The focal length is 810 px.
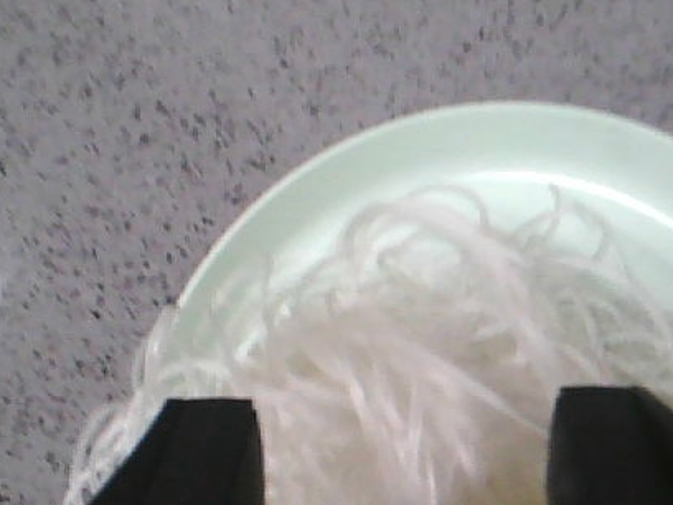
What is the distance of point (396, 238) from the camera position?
0.761ft

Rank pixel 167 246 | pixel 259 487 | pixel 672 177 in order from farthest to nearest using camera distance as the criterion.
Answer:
pixel 167 246 → pixel 672 177 → pixel 259 487

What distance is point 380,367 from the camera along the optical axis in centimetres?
22.0

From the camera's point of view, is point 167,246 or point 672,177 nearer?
point 672,177

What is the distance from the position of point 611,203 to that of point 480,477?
80 mm

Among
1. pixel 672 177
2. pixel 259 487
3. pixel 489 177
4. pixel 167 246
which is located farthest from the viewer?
pixel 167 246

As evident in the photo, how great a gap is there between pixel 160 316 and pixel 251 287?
32mm

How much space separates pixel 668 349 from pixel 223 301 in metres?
0.119

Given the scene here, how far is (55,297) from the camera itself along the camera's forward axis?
0.256 meters

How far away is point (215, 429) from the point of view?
0.102 m

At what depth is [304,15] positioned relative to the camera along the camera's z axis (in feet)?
0.884

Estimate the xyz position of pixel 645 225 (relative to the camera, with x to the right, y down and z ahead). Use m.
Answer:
(0.082, -0.007, 0.212)

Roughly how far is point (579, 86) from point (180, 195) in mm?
126

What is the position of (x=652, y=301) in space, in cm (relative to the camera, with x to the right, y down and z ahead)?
(8.2, 1.3, 20.8)

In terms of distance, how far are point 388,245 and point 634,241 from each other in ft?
0.221

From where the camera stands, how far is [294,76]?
0.861ft

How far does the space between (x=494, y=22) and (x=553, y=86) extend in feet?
0.099

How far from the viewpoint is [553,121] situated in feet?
0.712

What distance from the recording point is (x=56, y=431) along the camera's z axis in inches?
9.48

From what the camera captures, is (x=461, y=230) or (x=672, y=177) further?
(x=461, y=230)

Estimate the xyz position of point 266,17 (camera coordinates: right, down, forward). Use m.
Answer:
(-0.023, -0.079, 0.273)

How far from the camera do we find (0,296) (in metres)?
0.261
